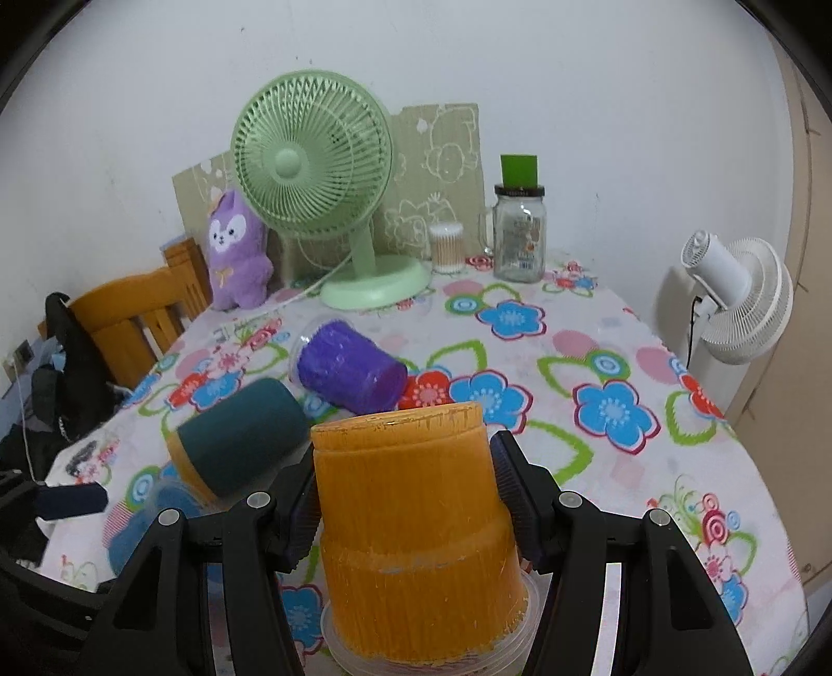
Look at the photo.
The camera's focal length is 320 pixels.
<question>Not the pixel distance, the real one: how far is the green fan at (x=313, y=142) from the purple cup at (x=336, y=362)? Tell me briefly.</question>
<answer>About 230mm apart.</answer>
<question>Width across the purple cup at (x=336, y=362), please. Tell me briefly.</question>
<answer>Roughly 61mm.</answer>
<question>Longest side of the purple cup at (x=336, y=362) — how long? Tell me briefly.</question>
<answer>Around 97mm long.</answer>
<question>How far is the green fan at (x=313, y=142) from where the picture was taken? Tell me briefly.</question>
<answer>About 264mm from the camera.</answer>
